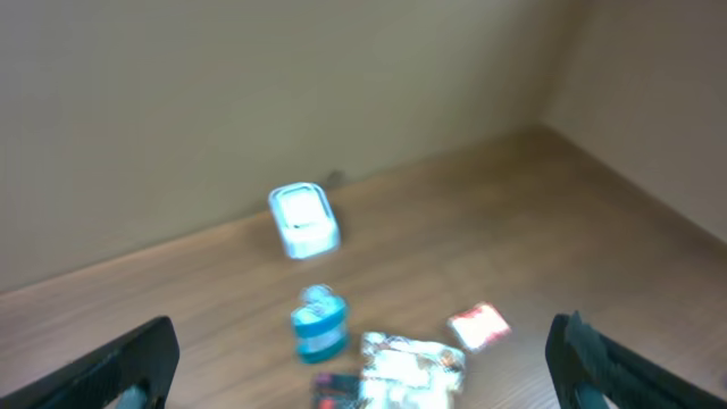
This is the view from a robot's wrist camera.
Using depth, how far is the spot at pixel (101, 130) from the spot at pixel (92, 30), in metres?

0.145

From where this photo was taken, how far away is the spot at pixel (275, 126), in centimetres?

67.5

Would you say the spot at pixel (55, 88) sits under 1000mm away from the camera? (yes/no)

yes

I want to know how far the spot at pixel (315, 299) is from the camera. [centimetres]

48.9

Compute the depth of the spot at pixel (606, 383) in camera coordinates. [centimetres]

7.3

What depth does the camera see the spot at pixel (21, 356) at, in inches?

22.6

